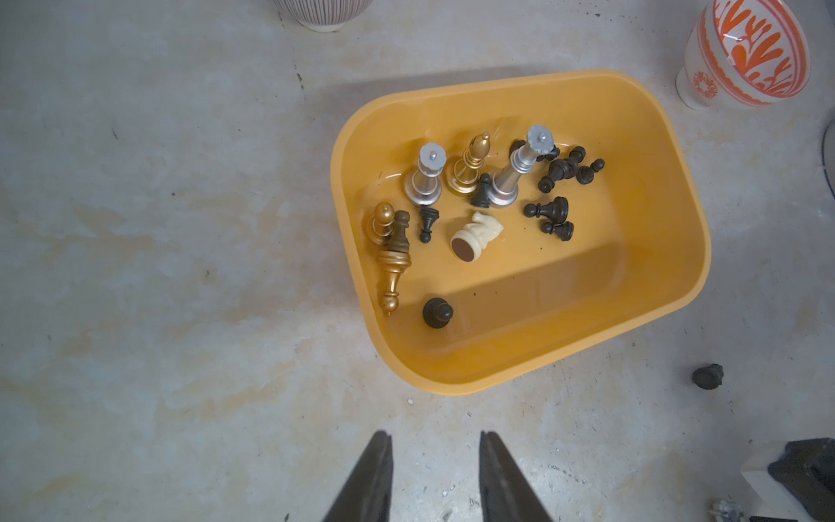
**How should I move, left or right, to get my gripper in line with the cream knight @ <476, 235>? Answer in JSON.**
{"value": "right"}

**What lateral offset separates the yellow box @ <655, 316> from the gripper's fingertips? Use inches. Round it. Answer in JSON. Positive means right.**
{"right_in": 6}

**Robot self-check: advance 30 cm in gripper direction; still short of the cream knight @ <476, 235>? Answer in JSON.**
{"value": false}

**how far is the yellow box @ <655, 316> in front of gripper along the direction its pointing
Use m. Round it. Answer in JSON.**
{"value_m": 0.09}

